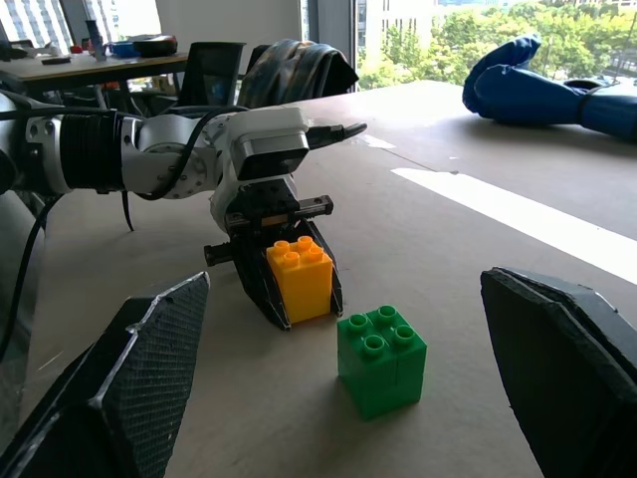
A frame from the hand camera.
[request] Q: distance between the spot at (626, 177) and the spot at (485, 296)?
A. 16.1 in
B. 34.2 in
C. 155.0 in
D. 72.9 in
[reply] A.
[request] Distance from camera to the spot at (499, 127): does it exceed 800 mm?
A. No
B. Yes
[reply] A.
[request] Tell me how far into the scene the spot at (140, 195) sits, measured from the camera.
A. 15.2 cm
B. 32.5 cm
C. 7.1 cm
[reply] B.
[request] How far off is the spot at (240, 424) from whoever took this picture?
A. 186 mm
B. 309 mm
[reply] A.
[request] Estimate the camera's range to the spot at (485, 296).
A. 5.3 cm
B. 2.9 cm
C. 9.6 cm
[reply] C.
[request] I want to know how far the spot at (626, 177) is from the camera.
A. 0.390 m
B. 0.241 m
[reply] A.
